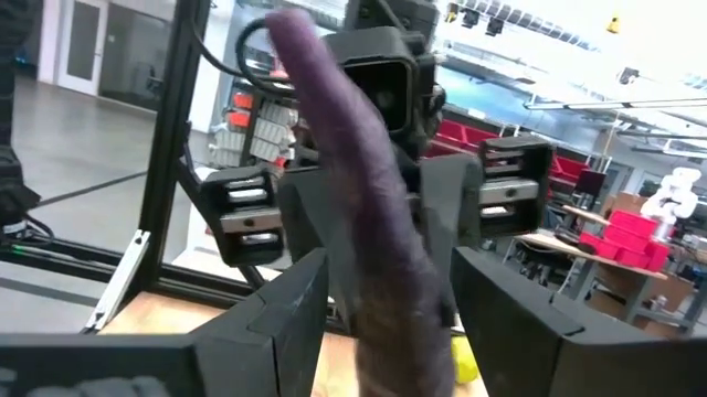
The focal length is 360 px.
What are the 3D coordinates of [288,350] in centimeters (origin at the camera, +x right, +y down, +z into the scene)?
(-1.2, 2.8, 6.6)

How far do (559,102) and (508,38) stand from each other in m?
1.132

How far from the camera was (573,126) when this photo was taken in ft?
15.420

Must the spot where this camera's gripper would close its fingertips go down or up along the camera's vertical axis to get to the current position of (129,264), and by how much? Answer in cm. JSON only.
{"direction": "down", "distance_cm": 7.5}

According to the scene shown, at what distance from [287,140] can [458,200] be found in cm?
249.4

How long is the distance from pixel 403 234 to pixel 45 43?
6450mm

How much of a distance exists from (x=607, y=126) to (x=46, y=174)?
617.9cm

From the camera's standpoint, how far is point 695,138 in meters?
4.450

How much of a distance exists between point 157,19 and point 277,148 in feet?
12.144

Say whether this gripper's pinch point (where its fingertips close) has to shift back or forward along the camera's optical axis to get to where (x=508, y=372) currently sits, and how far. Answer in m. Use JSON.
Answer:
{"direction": "back", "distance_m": 0.035}

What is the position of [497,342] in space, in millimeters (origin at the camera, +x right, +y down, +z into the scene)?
(31, 31, 78)

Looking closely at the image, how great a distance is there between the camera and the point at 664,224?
2692mm

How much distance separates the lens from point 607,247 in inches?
101.51

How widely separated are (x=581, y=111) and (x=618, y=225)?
8.658 feet

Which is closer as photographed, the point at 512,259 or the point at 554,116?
the point at 512,259

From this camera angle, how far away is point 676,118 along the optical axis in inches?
175.71

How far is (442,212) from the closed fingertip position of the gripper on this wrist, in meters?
0.054

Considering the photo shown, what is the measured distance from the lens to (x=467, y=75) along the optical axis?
4599mm

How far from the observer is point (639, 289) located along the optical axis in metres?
2.799

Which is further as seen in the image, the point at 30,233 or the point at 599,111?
the point at 599,111

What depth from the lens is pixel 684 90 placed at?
13.563 feet

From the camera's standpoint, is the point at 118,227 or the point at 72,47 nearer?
the point at 118,227

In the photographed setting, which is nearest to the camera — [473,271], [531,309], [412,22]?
[531,309]

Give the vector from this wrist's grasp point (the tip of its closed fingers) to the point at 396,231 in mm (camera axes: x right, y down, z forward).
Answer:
(2, -9, 0)

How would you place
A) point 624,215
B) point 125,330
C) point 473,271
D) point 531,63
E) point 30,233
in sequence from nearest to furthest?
point 473,271 < point 125,330 < point 30,233 < point 624,215 < point 531,63

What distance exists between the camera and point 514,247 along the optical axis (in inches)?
126.53

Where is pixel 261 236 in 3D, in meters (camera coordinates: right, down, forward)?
(-0.053, 0.020, 0.202)
